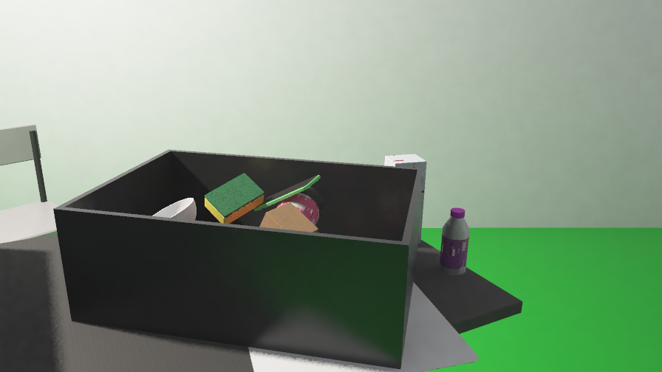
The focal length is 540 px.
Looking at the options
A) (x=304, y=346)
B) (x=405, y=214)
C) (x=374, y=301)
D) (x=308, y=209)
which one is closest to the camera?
(x=374, y=301)

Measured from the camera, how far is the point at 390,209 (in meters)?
1.20

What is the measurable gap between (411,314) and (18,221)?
83.33 inches

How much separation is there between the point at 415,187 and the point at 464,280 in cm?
25.6

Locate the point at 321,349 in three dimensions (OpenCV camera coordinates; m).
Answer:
(-0.015, 0.270, 0.892)

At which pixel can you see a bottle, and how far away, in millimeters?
[454, 243], 1155 millimeters

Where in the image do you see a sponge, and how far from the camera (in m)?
(234, 198), 1.094 m

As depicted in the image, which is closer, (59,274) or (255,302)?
(255,302)

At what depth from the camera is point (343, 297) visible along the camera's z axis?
852 mm

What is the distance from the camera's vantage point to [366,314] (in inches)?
33.60

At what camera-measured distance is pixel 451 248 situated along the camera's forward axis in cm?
116.0

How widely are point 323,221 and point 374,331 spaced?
42.5 cm

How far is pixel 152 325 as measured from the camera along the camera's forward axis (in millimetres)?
951

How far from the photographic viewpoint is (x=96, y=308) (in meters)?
0.97

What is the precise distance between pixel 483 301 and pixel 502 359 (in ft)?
4.54

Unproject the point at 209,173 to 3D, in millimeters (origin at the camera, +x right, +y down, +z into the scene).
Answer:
(-286, -30, 1271)

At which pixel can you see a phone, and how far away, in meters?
(287, 193), 1.090 meters

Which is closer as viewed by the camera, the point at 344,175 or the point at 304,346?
the point at 304,346

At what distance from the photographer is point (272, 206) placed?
126.4cm

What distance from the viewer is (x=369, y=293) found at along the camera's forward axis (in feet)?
2.75
